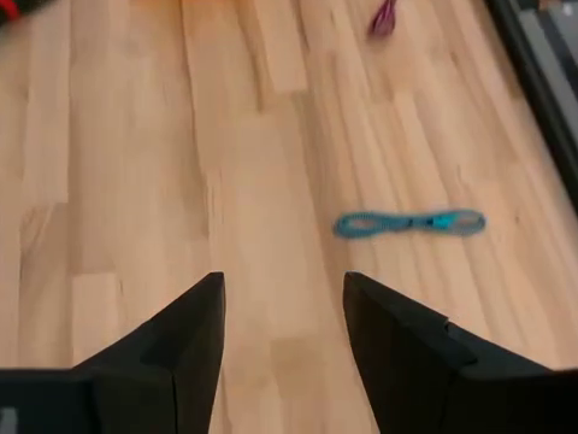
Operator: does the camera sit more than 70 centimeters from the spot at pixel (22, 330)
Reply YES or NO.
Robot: NO
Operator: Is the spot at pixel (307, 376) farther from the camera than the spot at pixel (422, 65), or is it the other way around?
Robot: spot at pixel (422, 65)
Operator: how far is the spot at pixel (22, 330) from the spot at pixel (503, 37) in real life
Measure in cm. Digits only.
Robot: 63.0
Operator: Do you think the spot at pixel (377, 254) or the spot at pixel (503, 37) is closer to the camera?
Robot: spot at pixel (377, 254)
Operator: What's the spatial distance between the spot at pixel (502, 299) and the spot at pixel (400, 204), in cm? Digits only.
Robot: 13.4
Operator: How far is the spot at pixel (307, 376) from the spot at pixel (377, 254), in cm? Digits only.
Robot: 13.6
